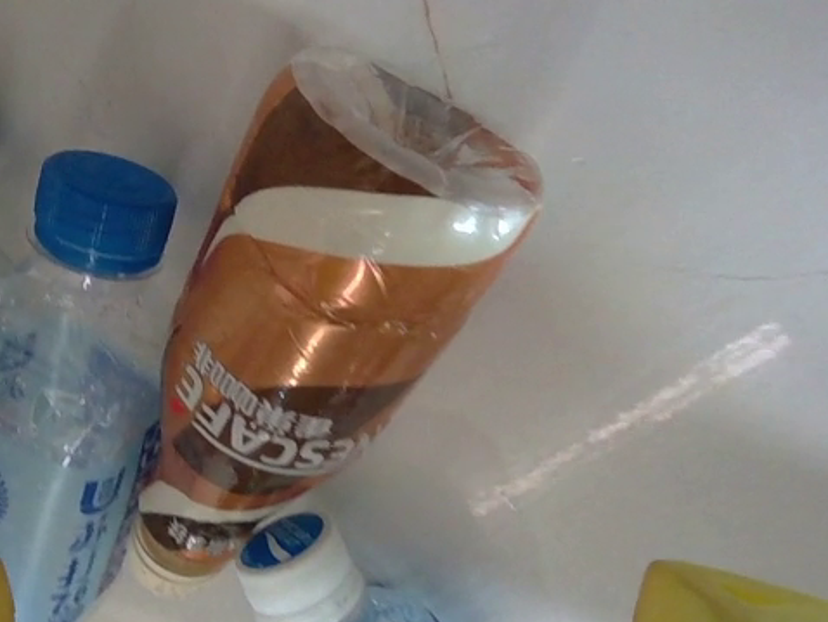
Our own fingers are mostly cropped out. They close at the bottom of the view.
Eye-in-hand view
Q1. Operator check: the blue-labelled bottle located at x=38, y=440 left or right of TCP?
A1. left

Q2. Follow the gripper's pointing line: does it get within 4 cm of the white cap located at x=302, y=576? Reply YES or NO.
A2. NO.

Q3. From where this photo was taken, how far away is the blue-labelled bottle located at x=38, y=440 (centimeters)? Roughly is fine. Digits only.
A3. 17

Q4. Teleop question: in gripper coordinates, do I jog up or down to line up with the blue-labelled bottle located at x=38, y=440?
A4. down

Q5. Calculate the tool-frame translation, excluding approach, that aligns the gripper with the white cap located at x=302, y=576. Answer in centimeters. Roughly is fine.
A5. left 1, then down 6

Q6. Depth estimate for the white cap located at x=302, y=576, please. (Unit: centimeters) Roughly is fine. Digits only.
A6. 17

